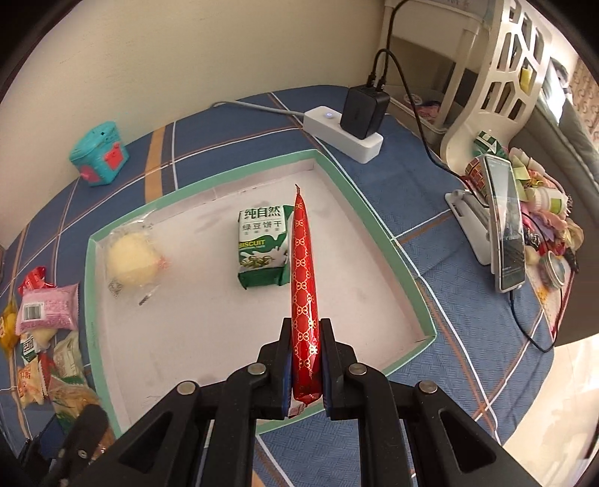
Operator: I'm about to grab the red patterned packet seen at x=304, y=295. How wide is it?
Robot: About 1.1 centimeters.
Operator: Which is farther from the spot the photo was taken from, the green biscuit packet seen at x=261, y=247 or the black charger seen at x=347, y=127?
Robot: The black charger is more distant.
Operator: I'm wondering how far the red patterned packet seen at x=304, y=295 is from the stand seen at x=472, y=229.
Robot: 26.3 centimeters
